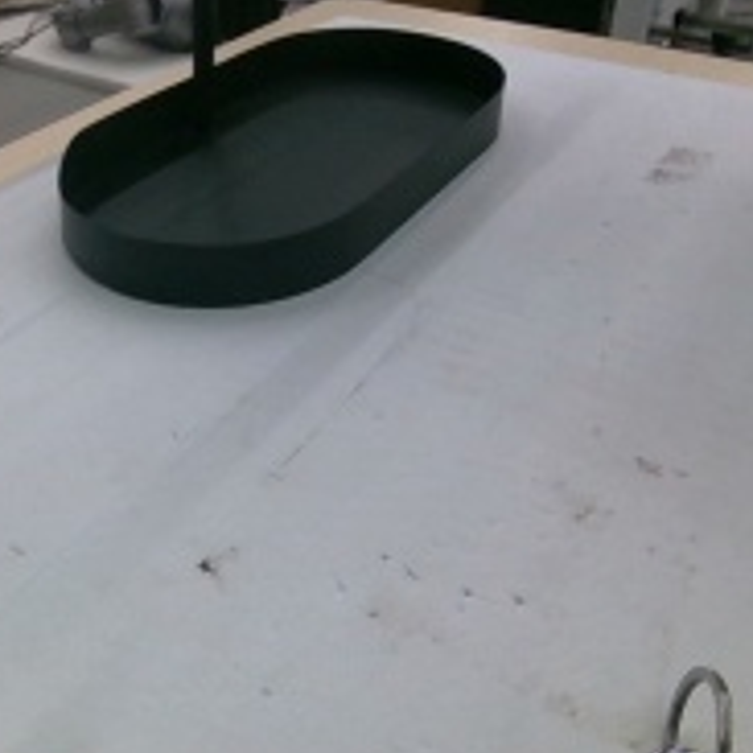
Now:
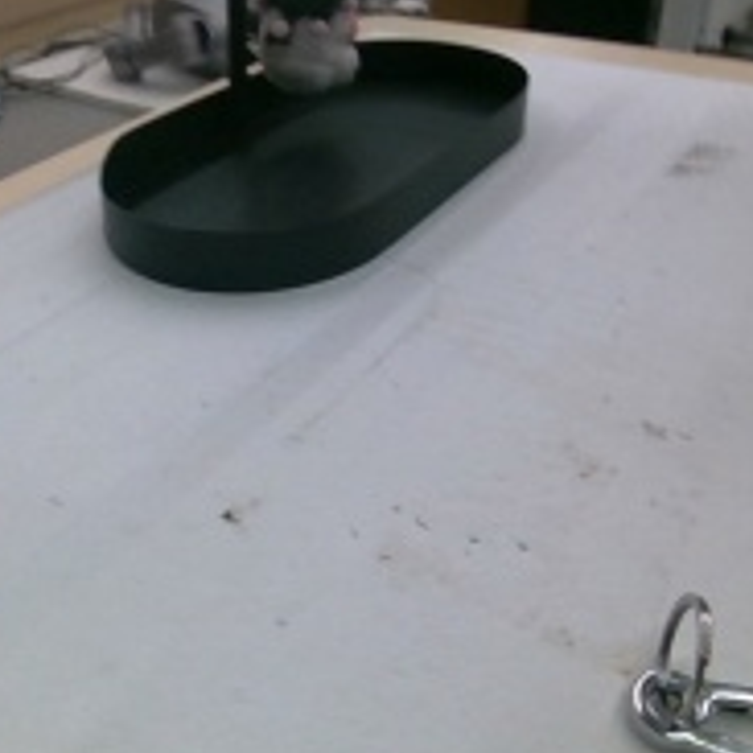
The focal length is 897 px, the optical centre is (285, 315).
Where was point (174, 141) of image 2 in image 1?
[135, 136]
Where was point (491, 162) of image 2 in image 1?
[468, 165]
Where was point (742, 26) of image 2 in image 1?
[693, 9]
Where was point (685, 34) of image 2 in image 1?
[639, 17]
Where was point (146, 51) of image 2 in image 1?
[95, 19]
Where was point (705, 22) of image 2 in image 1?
[659, 4]
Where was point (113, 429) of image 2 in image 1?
[78, 465]
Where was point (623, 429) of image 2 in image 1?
[616, 466]
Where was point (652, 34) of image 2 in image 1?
[606, 16]
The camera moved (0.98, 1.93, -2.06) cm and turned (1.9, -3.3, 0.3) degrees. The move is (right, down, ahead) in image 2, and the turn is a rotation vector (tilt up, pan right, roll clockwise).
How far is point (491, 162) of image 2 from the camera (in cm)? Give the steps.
Match in image 1: (468, 165)
Lens distortion: small
Corrected for the turn = (468, 165) rotated by (-1.9, 3.3, -0.3) degrees = (521, 193)
Shift in y = 193 - 162 = 31 px
Pixels from centre = 193 - 315 = -122 px
Depth = (focal length * move down - pixels from centre * move ahead) / shift = (897 * 1.93 - (-122) * (-2.06)) / 31 = (1731.21 - 251.32) / 31 = 1479.89 / 31 = 47.7 cm
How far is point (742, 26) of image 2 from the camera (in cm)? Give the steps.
Match in image 1: (693, 9)
Lens distortion: small
Corrected for the turn = (693, 9) rotated by (-1.9, 3.3, -0.3) degrees = (751, 31)
Shift in x = 751 - 742 = 9 px, too small to triangulate
Depth ~ 248.9 cm
